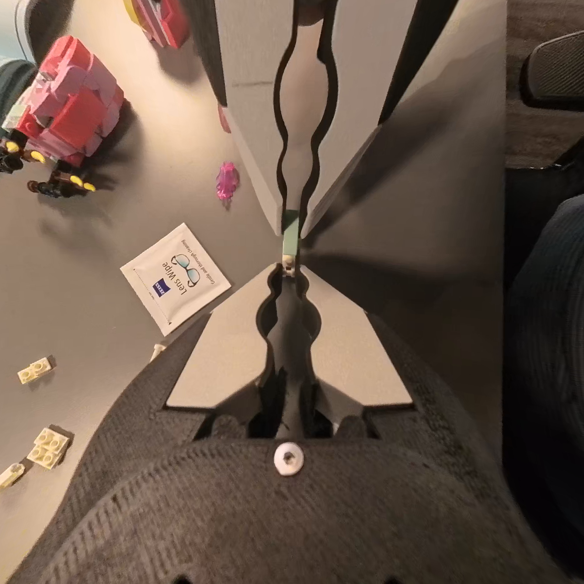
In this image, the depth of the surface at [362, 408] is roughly 6.4 centimeters.
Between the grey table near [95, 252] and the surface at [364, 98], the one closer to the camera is the surface at [364, 98].
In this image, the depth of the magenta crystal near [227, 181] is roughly 16.0 centimeters.
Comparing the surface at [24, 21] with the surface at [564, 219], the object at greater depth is the surface at [564, 219].
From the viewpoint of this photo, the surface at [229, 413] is 6.5 centimeters away.
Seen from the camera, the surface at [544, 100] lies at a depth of 25.5 centimeters.
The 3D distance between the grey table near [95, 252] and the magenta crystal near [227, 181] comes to 9.8 centimeters.
